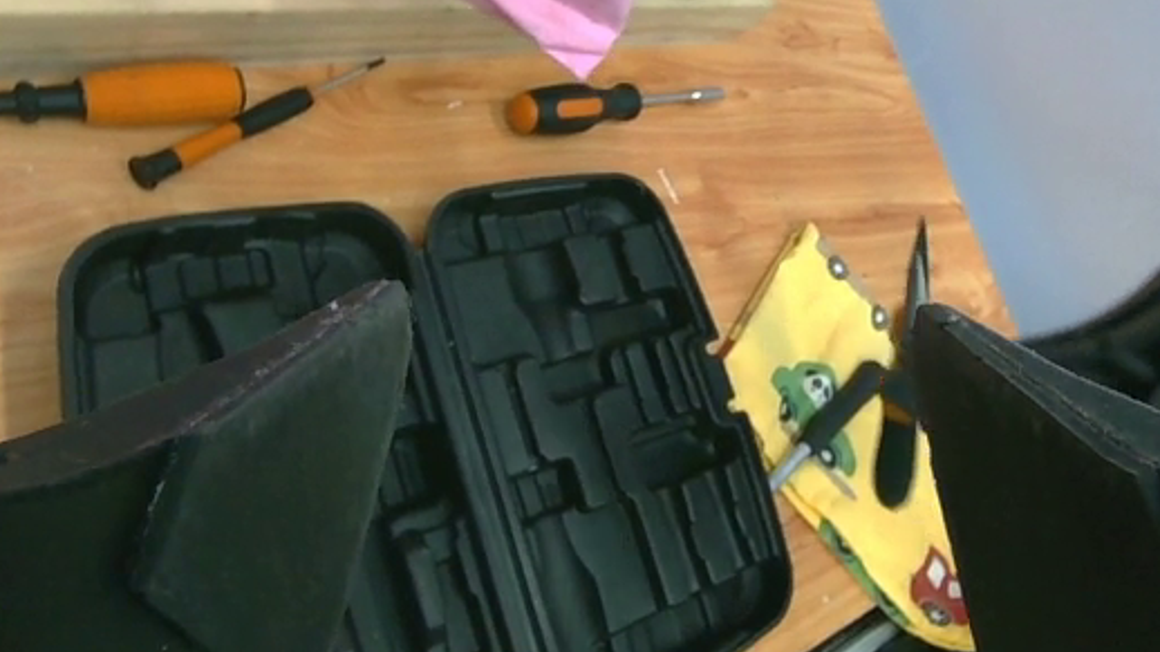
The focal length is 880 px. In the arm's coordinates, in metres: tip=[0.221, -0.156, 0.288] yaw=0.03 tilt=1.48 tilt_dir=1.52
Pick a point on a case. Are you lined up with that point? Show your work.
Case: pixel (574, 534)
Going straight down, the gripper lands at: (222, 556)
Gap right in the picture ≈ 0.148 m
Gap up in the picture ≈ 0.028 m
Picture right, in the arm's axes = (cos(yaw), sin(yaw)) = (cos(0.03), sin(0.03)) = (1.000, 0.030)
Picture up, in the arm's axes = (-sin(yaw), cos(yaw)) = (-0.030, 1.000)
Move = gap right * picture right + gap up * picture up = 0.148 * (1.000, 0.030) + 0.028 * (-0.030, 1.000) = (0.147, 0.032) m
New position = tip + move = (0.221, -0.156) + (0.147, 0.032) = (0.368, -0.124) m
Length of the move = sqrt(0.147^2 + 0.032^2) = 0.150 m
Lined up (within 0.02 m)? 0.150 >= 0.02, so no
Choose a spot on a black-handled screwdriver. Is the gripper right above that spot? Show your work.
Black-handled screwdriver: pixel (554, 108)
Going straight down, the gripper lands at: (222, 556)
Gap right in the picture ≈ 0.106 m
Gap up in the picture ≈ 0.256 m
Picture right, in the arm's axes = (cos(yaw), sin(yaw)) = (cos(0.03), sin(0.03)) = (1.000, 0.030)
Picture up, in the arm's axes = (-sin(yaw), cos(yaw)) = (-0.030, 1.000)
Move = gap right * picture right + gap up * picture up = 0.106 * (1.000, 0.030) + 0.256 * (-0.030, 1.000) = (0.098, 0.259) m
New position = tip + move = (0.221, -0.156) + (0.098, 0.259) = (0.319, 0.103) m
Length of the move = sqrt(0.098^2 + 0.259^2) = 0.277 m
Lined up (within 0.02 m)? 0.277 >= 0.02, so no
